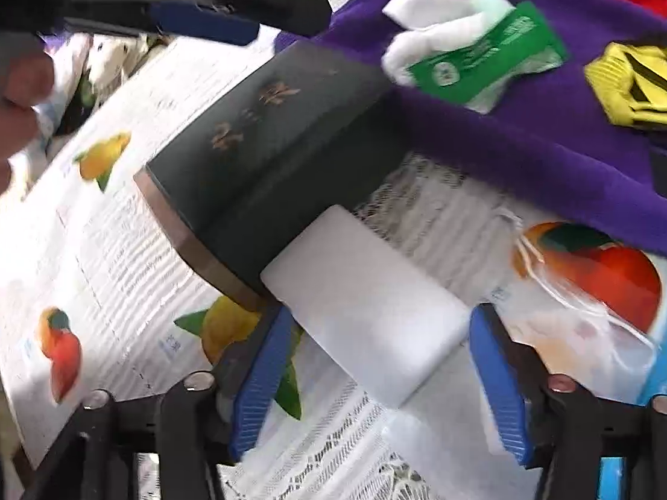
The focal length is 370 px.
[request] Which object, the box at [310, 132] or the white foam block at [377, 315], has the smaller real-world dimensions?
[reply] the white foam block
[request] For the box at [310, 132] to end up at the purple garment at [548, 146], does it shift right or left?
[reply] right
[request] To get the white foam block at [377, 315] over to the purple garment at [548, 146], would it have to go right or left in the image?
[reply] right
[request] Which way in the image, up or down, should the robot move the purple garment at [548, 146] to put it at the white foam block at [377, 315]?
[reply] down
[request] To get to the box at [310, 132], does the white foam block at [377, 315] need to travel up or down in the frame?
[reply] up
